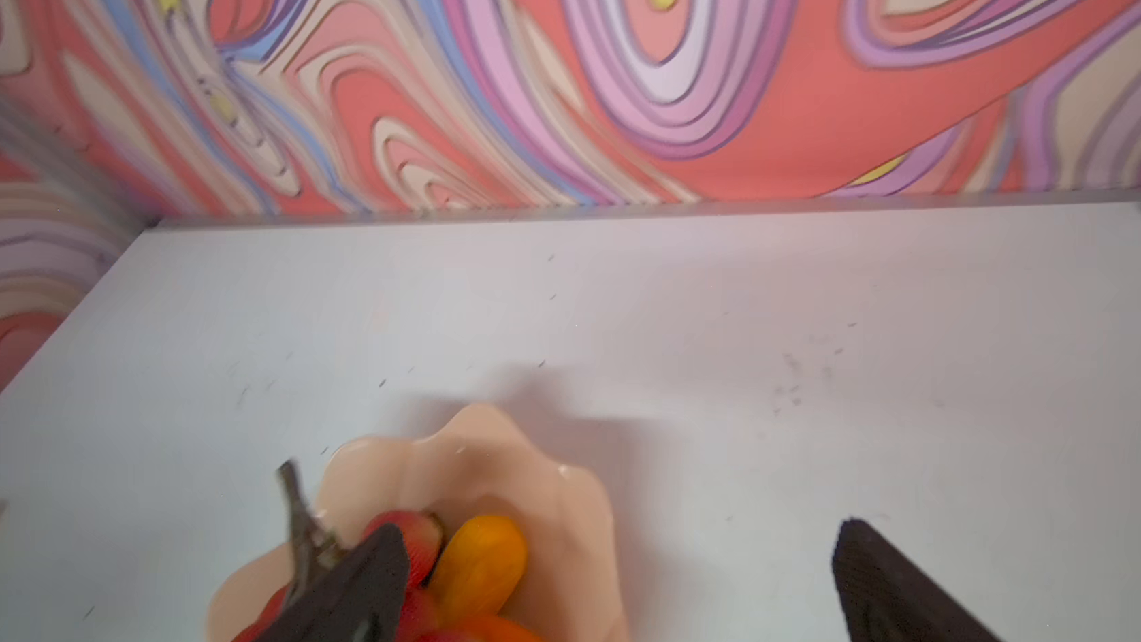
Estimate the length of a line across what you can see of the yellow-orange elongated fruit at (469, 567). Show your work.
Real size: about 4.8 cm
Opposite edges: (444, 551), (511, 594)
Size in the image = sqrt((511 - 444)^2 + (594 - 551)^2) = 80 px
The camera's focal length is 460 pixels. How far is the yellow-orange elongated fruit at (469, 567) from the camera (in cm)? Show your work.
Depth = focal length * real size / size in the image = 460 * 4.8 / 80 = 27.6 cm
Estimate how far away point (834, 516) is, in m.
0.30
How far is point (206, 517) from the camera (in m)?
0.37
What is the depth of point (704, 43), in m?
0.39
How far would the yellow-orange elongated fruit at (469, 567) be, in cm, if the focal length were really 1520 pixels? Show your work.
Depth = focal length * real size / size in the image = 1520 * 4.8 / 80 = 91.2 cm
